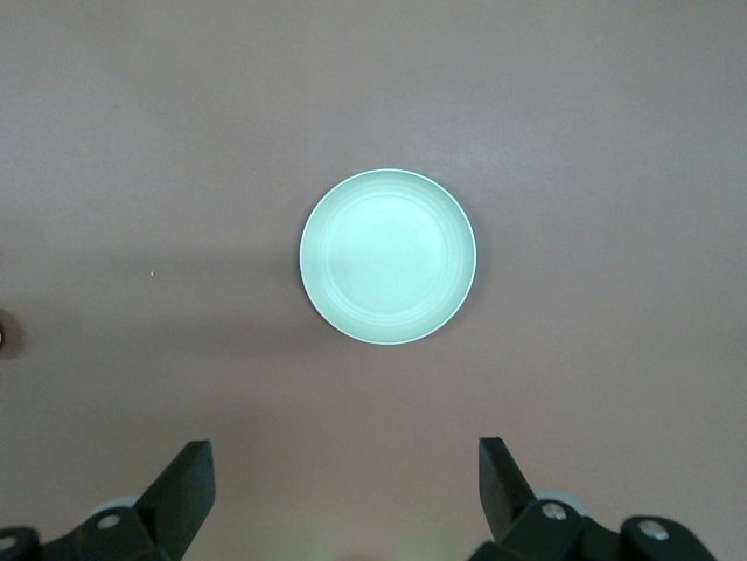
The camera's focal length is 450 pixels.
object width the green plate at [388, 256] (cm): 22.7
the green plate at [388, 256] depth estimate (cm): 59.0
